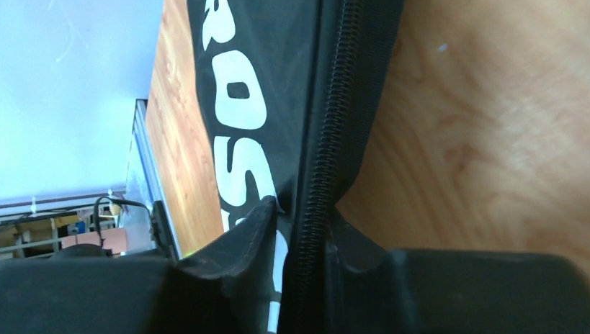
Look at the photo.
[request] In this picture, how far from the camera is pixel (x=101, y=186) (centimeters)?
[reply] ~72.0 cm
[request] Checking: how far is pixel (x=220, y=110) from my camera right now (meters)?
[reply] ~0.200 m
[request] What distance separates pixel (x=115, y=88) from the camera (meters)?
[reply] ~0.531 m
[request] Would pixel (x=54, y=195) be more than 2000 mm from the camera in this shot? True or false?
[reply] false
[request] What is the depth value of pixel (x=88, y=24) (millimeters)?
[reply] ~428 mm
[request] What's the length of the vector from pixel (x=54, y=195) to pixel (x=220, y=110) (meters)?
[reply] ~0.686 m
